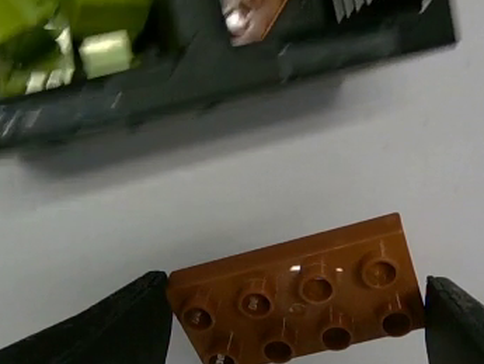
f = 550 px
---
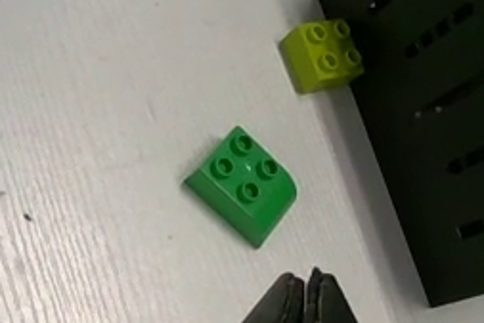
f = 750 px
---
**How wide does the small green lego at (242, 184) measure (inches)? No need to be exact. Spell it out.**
two inches

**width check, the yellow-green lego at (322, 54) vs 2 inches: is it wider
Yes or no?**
no

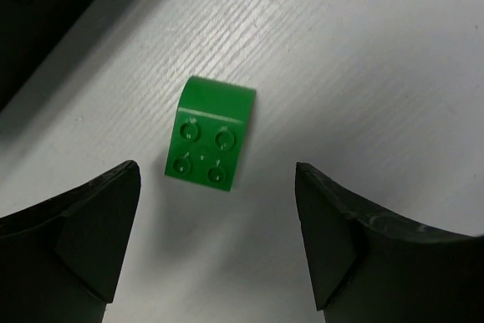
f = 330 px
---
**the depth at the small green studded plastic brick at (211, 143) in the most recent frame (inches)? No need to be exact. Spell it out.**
six inches

